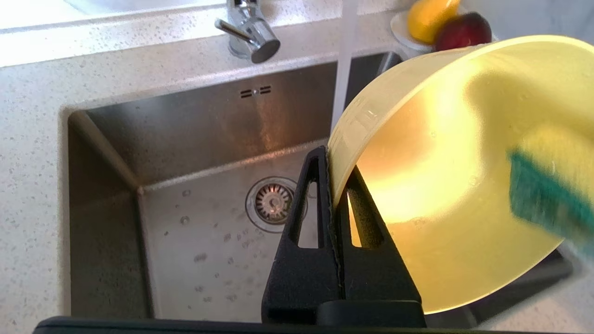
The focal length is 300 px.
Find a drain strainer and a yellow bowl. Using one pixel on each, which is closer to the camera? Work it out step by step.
Drain strainer: at (269, 200), depth ~ 55.0 cm
Yellow bowl: at (432, 124), depth ~ 17.8 cm
Depths: 17.8 < 55.0
Closer: yellow bowl
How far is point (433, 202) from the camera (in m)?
0.19
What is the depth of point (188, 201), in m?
0.53
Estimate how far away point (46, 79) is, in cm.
38.6
